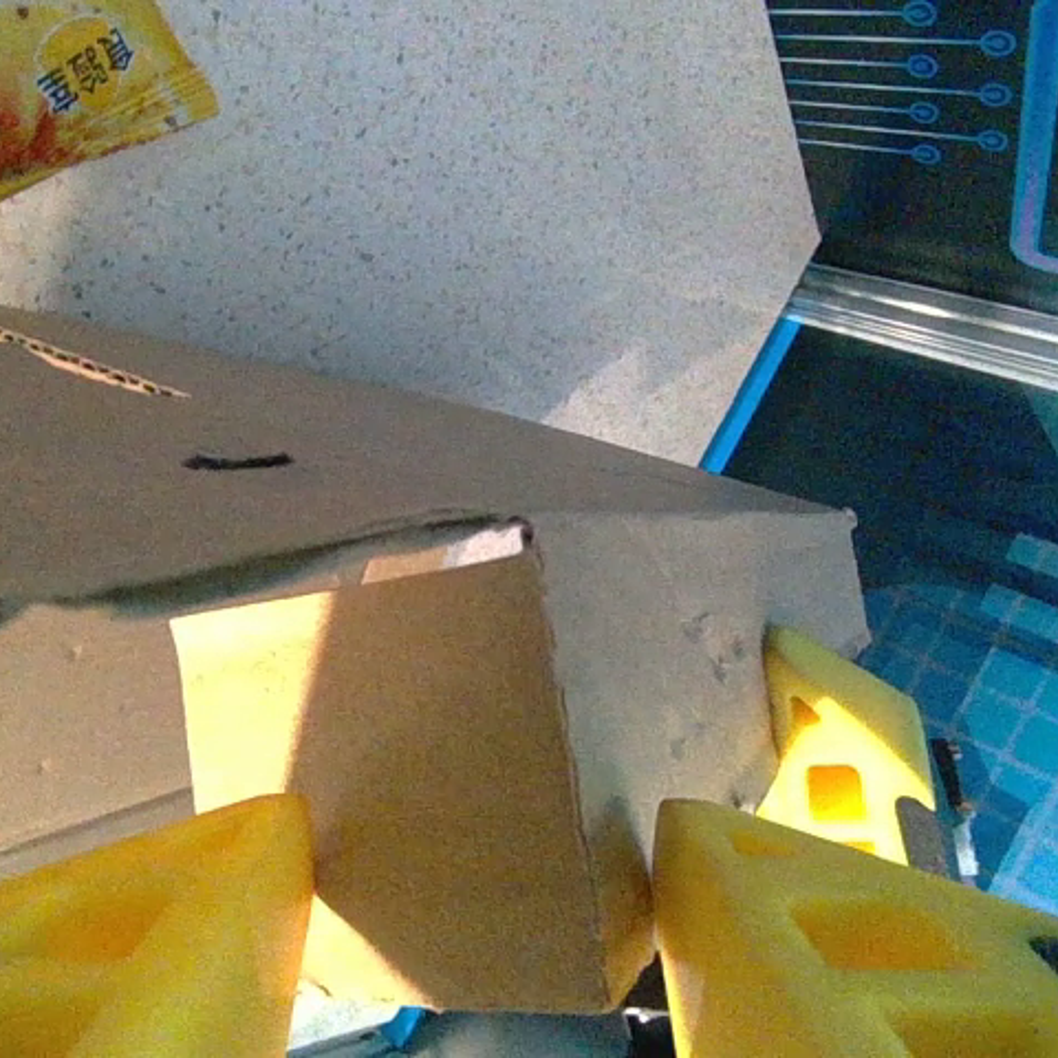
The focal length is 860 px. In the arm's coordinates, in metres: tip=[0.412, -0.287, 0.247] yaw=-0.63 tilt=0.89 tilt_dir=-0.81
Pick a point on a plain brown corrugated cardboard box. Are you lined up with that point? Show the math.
Plain brown corrugated cardboard box: at (492, 649)
Spot straight below the gripper: (481, 843)
Offset right in the picture ~ 0.004 m
Offset up in the picture ~ 0.023 m
Picture right, in the arm's axes = (cos(yaw), sin(yaw)) = (cos(-0.63), sin(-0.63)) = (0.808, -0.589)
Picture up, in the arm's axes = (-sin(yaw), cos(yaw)) = (0.589, 0.808)
Move = offset right * picture right + offset up * picture up = 0.004 * (0.808, -0.589) + 0.023 * (0.589, 0.808) = (0.017, 0.016) m
New position = tip + move = (0.412, -0.287) + (0.017, 0.016) = (0.429, -0.271) m
Distance to move = sqrt(0.017**2 + 0.016**2) = 0.023 m
Lined up (within 0.02 m)? 0.023 >= 0.02, so no
